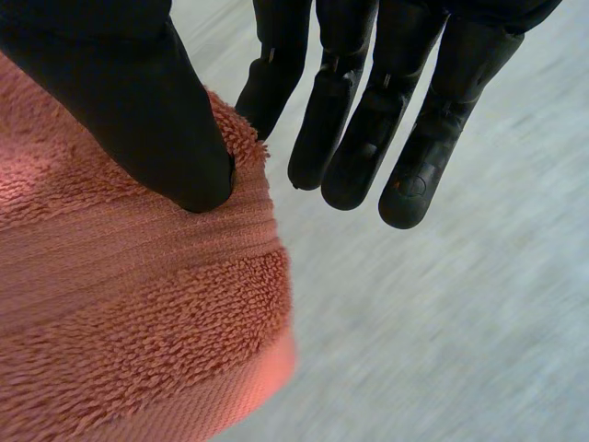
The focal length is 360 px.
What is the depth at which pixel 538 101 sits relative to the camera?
0.618 metres

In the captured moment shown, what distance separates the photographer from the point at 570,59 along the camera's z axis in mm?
638

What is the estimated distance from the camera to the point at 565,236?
23.06 inches

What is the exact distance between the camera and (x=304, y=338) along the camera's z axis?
0.520 m

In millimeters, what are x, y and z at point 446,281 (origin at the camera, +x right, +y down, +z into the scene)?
(238, 97, 554)

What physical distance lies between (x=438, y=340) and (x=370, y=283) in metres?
0.133

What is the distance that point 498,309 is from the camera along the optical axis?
1.823 feet

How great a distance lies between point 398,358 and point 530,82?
1.702 feet

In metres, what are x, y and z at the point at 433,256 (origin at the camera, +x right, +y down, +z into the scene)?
(0.220, 0.059, 0.558)

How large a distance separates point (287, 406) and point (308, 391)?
0.035 m

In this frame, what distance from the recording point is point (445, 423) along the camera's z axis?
52.3 centimetres

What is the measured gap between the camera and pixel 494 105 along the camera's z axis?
1.994ft

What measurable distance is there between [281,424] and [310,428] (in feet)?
0.137

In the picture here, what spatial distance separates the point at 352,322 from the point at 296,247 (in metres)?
0.137

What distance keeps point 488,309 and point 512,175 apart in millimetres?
223

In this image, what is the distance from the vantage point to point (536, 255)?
1.888ft

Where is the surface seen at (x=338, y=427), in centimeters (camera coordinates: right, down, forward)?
(6.6, 29.6, 50.8)

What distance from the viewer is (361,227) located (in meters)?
0.552
